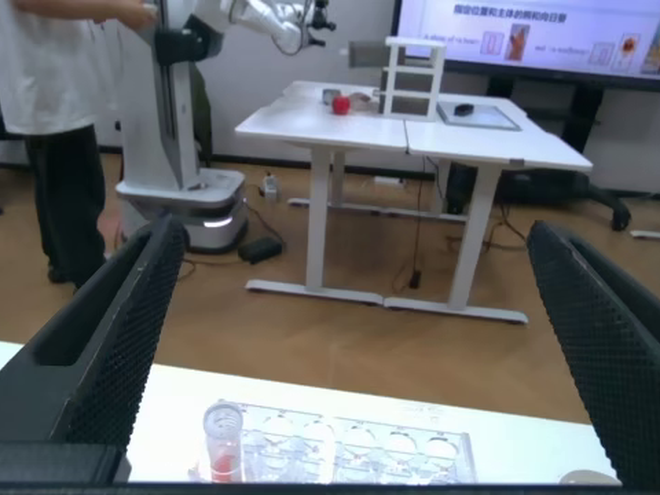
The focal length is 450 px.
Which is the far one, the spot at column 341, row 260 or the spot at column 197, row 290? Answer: The spot at column 341, row 260.
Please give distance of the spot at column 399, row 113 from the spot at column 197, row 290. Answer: 1.13 meters.
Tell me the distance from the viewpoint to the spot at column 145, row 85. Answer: 1.87 meters.
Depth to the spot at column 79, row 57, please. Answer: 1.34 meters.
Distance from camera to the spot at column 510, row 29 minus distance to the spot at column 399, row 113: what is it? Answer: 0.68 meters.
